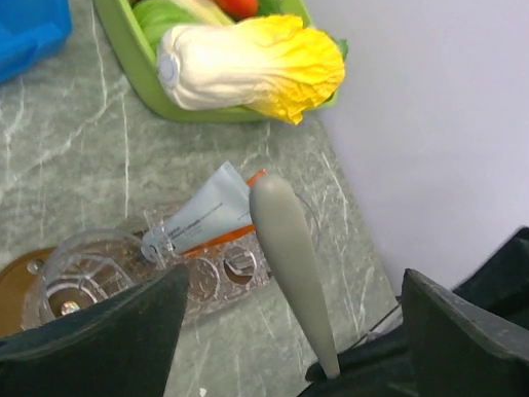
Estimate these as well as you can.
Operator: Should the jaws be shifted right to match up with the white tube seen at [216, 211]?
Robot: No
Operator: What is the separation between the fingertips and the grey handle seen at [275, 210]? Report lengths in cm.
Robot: 5.1cm
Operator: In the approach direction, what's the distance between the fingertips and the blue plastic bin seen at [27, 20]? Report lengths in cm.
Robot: 29.9cm
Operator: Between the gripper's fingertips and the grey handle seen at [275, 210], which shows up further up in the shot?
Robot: The grey handle seen at [275, 210]
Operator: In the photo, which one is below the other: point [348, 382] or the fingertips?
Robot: Point [348, 382]
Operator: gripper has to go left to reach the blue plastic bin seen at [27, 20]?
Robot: Yes
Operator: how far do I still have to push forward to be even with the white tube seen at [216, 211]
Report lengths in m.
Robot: 0.123m
